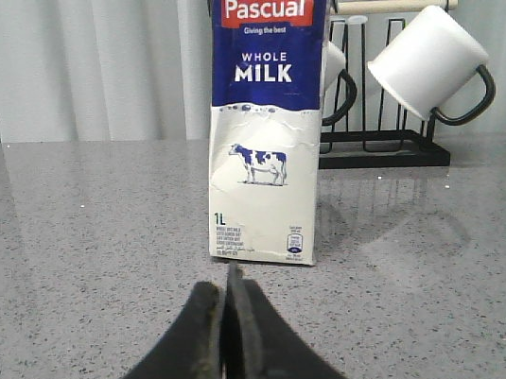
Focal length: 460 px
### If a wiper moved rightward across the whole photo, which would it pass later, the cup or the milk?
the cup

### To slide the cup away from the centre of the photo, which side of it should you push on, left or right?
left

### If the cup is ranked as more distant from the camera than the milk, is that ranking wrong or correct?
correct

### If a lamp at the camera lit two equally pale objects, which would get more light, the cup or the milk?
the milk

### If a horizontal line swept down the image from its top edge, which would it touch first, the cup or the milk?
the cup

